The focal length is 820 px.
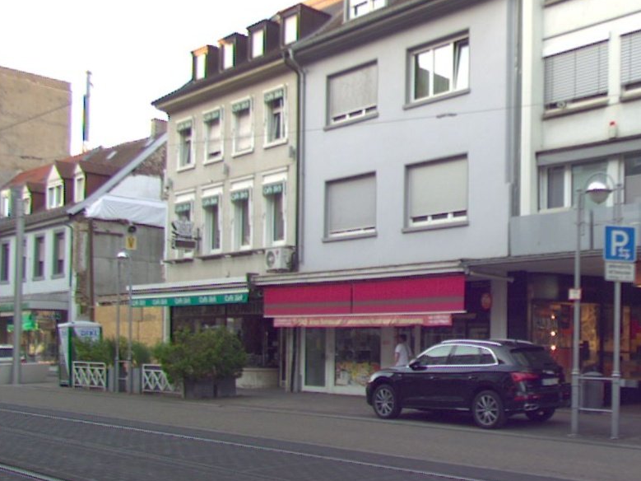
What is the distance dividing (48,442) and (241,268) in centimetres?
1703

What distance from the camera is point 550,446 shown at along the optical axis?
41.6 feet

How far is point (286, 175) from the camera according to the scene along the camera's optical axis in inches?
1091

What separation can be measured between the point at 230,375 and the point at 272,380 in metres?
4.59

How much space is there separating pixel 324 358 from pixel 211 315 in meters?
6.99

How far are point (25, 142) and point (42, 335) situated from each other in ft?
73.9

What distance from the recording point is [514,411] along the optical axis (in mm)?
14592

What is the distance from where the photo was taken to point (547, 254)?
673 inches

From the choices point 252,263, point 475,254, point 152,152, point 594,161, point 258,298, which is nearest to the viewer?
point 594,161

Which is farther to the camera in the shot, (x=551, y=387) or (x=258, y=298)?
(x=258, y=298)

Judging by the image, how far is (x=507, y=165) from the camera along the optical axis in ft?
67.0

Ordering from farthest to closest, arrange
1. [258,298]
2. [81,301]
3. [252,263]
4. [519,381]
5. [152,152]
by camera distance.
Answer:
1. [152,152]
2. [81,301]
3. [252,263]
4. [258,298]
5. [519,381]

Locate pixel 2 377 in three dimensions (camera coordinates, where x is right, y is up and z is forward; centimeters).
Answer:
(-1210, -529, 3447)

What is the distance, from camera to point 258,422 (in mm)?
17292

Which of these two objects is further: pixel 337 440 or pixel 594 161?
pixel 594 161

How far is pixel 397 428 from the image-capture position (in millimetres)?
15757

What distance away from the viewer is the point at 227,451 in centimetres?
1133

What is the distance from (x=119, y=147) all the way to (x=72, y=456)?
40.1 meters

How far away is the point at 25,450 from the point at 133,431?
9.17ft

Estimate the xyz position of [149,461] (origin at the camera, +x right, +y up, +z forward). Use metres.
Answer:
(-2.05, -2.64, 10.43)

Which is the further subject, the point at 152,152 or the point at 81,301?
the point at 152,152

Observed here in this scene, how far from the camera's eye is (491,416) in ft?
49.1

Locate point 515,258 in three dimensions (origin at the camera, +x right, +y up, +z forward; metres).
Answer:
(4.31, -0.34, 17.80)
